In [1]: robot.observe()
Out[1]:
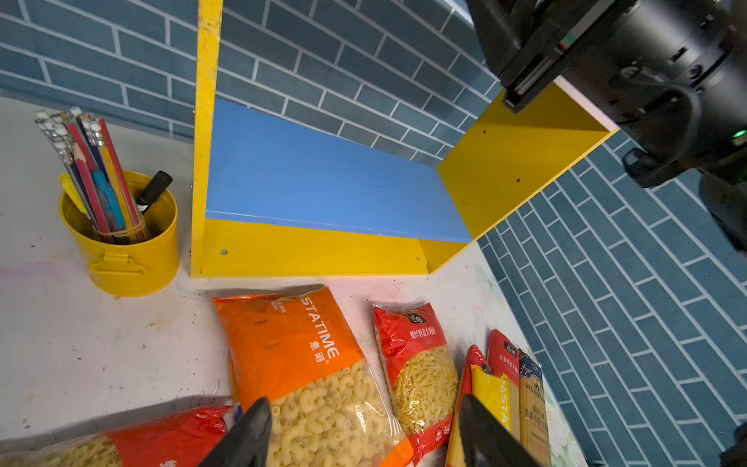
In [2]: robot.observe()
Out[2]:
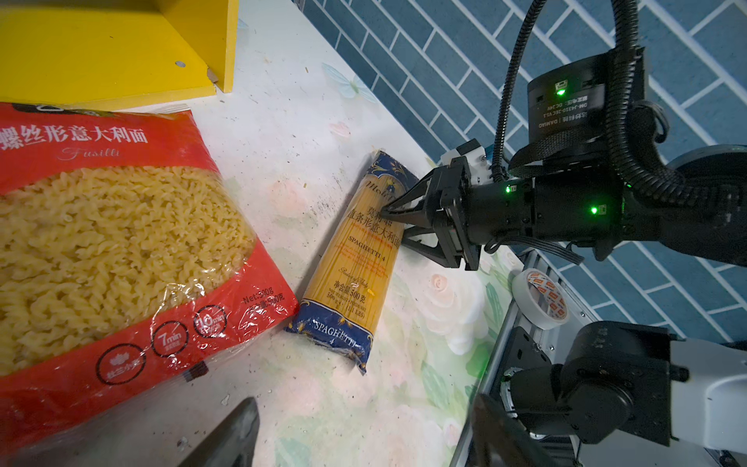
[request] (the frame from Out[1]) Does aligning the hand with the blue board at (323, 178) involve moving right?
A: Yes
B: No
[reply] B
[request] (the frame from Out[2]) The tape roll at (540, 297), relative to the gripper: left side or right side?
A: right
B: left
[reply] A
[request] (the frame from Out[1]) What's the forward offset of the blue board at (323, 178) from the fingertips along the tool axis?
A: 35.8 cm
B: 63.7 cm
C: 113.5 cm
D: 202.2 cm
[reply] A
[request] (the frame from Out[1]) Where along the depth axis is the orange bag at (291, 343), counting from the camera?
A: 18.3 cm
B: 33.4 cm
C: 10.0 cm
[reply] B
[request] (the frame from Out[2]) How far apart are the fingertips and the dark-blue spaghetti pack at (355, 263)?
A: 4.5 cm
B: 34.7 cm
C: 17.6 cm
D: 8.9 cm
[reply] C
